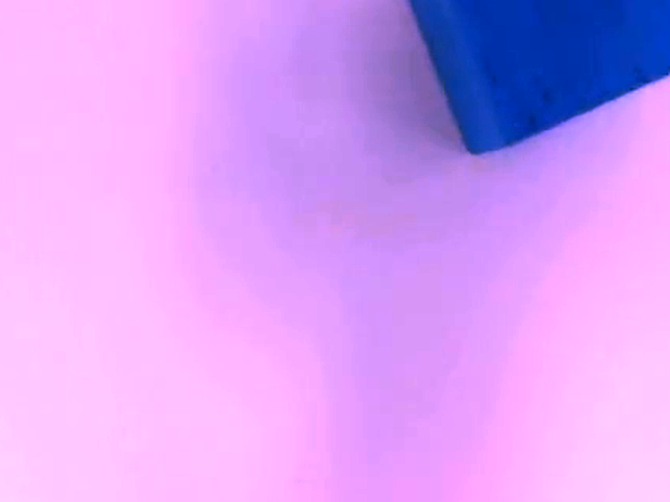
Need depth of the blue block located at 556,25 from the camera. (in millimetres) around 217 mm
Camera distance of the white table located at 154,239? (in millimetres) around 266 mm
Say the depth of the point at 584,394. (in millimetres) around 269 mm
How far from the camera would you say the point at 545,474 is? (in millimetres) around 270 mm
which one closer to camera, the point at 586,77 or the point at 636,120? the point at 586,77
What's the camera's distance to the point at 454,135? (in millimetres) around 267 mm
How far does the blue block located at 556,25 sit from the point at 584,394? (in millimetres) around 107 mm
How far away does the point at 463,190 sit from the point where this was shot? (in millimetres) around 267 mm
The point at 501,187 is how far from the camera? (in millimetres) around 267 mm
